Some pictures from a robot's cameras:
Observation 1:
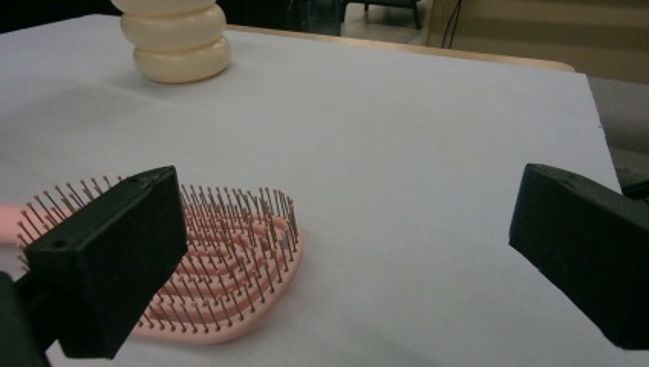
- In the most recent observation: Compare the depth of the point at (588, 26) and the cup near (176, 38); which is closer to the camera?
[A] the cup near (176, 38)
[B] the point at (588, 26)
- [A]
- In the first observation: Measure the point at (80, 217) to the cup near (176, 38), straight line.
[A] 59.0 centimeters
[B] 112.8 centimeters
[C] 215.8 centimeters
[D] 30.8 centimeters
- [D]
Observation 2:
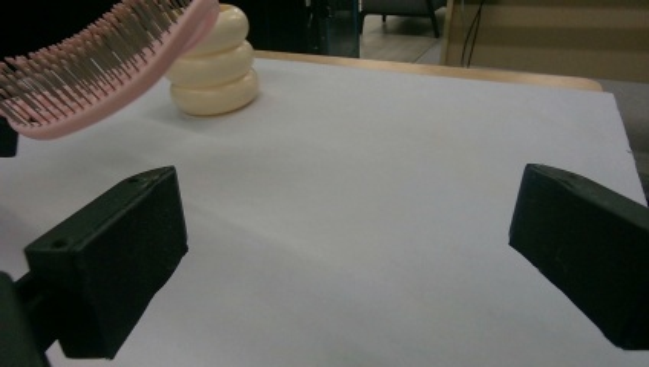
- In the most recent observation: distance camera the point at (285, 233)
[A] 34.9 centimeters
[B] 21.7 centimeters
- [B]
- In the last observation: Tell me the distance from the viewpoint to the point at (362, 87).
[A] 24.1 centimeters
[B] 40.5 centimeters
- [B]
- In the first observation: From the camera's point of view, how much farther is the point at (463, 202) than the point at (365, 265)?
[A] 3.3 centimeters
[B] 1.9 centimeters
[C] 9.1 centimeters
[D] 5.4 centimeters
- [A]
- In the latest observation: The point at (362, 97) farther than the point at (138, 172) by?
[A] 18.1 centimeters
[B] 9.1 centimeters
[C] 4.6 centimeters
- [B]
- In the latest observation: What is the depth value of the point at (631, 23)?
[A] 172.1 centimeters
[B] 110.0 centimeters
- [B]
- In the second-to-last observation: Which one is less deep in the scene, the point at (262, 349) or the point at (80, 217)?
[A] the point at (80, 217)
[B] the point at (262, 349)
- [A]
